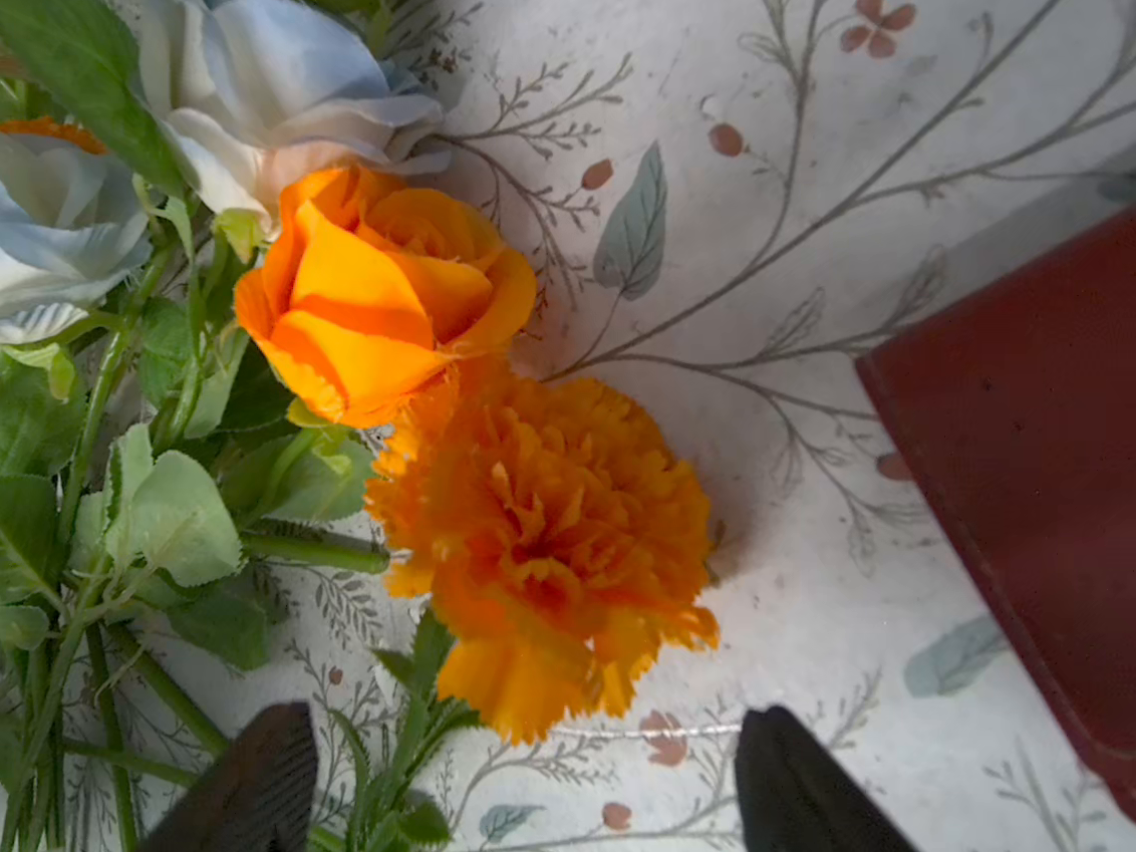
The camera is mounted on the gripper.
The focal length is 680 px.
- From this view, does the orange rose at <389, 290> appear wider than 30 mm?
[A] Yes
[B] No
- [A] Yes
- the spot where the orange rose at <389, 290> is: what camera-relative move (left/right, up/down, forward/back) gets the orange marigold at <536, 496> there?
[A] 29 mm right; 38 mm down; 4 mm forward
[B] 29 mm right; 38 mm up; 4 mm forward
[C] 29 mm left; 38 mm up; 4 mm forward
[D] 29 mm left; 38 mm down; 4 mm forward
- [C] 29 mm left; 38 mm up; 4 mm forward
